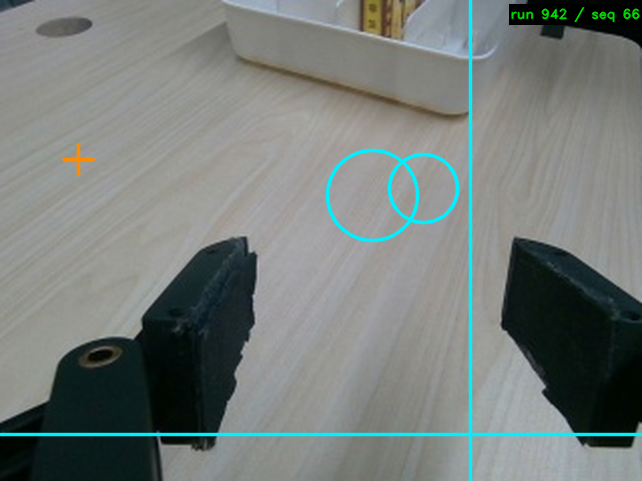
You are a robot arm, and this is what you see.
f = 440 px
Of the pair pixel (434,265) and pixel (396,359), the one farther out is pixel (434,265).
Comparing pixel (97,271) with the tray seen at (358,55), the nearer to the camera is pixel (97,271).
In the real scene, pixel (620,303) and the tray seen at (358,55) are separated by 11.3 inches, point to point.
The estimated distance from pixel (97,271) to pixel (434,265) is 6.8 inches.
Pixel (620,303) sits 2.8 inches from the camera.
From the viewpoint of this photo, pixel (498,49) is 11.8 inches away.
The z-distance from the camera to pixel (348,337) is 7.8 inches.
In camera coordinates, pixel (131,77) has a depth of 14.3 inches.
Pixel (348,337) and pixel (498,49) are 9.2 inches apart.
